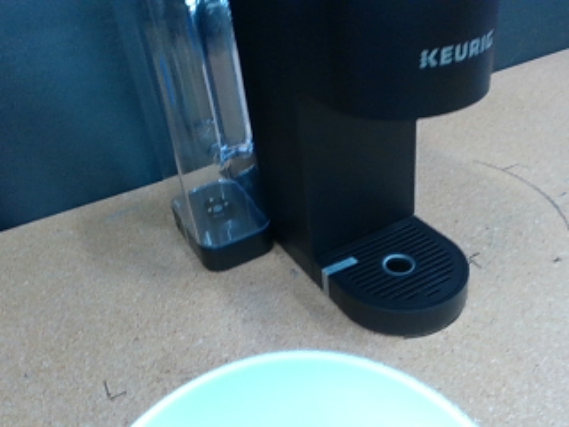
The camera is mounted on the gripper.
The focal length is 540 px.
- Looking at this photo, what's the depth of the spot at pixel x=418, y=314? Tell me briefly.
- From the lens, the spot at pixel x=418, y=314 is about 17.0 in away.
- Estimate the camera's range to the spot at pixel x=358, y=59. Tell me briefly.
- The camera sees the spot at pixel x=358, y=59 at a depth of 12.9 in.
- For this image, determine the depth of the spot at pixel x=89, y=52. Tell me briefly.
- From the viewpoint of this photo, the spot at pixel x=89, y=52 is 23.2 in away.
- From where this photo was taken, how far away is the spot at pixel x=264, y=230? Tell me briefly.
- Looking through the camera, the spot at pixel x=264, y=230 is about 21.3 in away.
